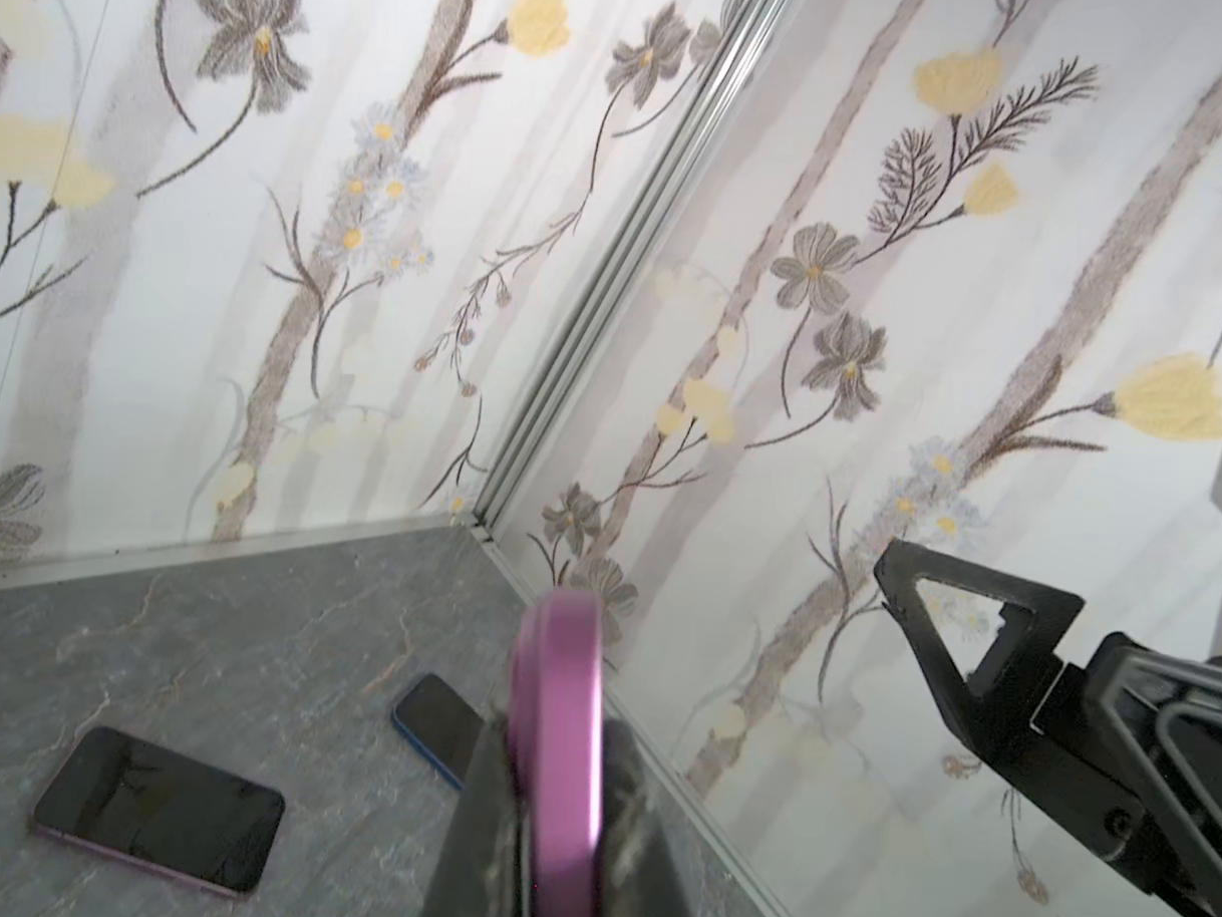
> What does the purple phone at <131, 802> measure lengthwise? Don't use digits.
one hundred forty-five millimetres
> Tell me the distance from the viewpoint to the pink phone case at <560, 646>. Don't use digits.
seventy-seven millimetres
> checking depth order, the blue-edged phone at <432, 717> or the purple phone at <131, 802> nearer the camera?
the purple phone
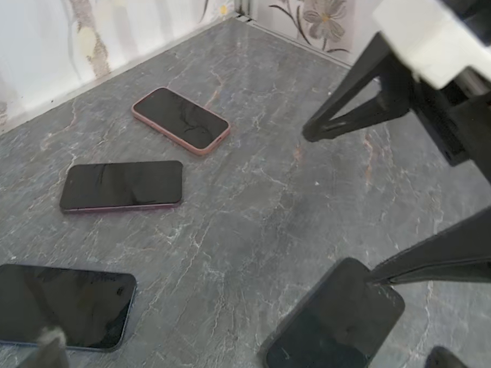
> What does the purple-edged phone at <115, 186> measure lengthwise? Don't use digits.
one hundred forty-six millimetres
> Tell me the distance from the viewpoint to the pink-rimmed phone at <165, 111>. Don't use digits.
five hundred sixty-six millimetres
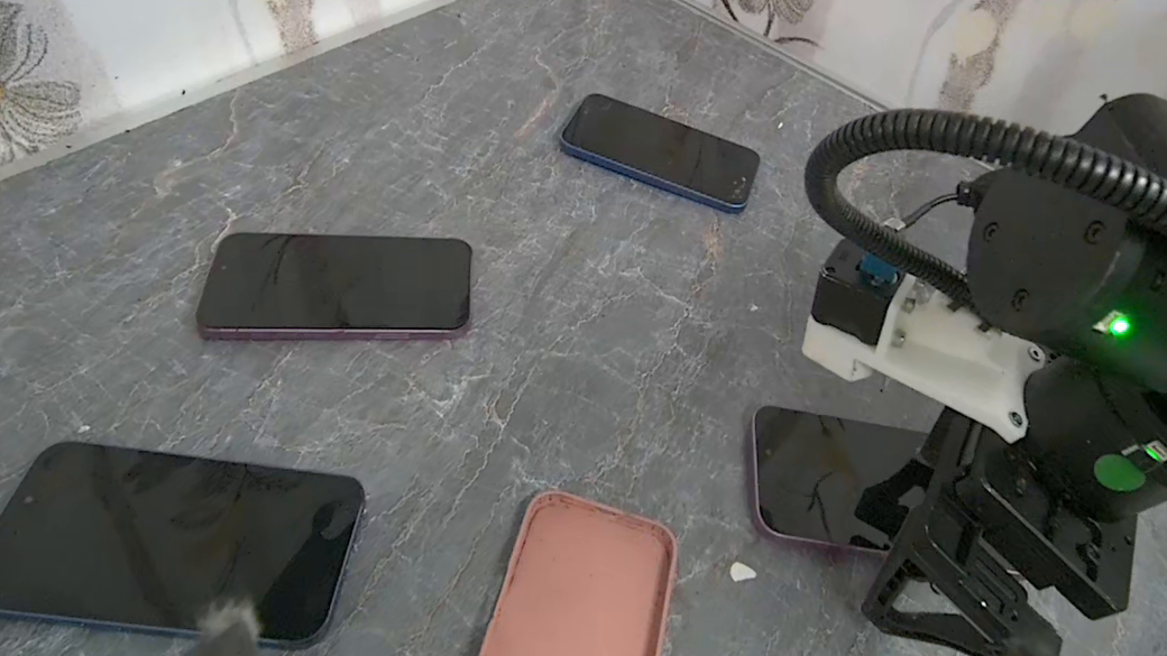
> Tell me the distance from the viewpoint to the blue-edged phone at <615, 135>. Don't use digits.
five hundred seventy-three millimetres
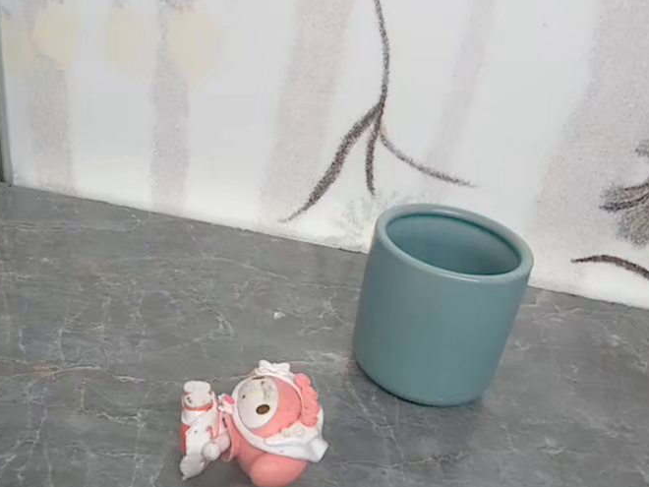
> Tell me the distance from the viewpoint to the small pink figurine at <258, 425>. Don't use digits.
two hundred sixty-one millimetres
